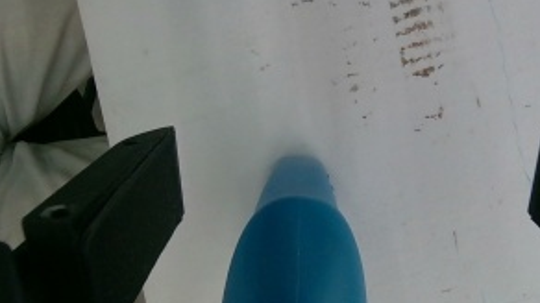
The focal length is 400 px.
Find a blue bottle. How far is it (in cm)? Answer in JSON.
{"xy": [294, 298], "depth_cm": 12.7}
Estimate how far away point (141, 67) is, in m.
0.294
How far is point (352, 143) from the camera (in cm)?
30.3
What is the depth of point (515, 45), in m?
0.306
